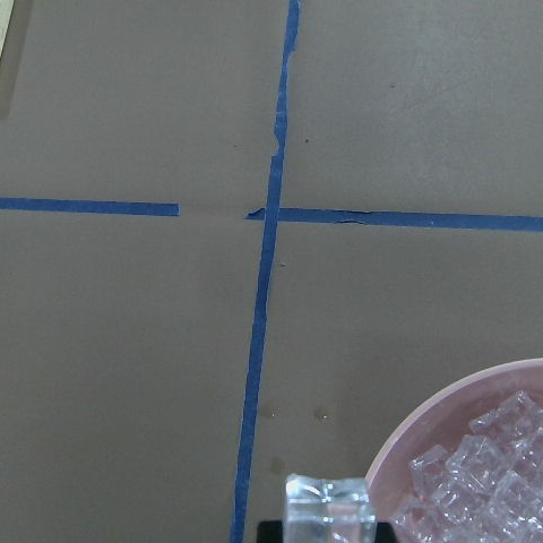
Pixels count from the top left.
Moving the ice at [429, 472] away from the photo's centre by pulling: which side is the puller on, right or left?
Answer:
right
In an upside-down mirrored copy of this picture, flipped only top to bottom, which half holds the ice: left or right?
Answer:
right
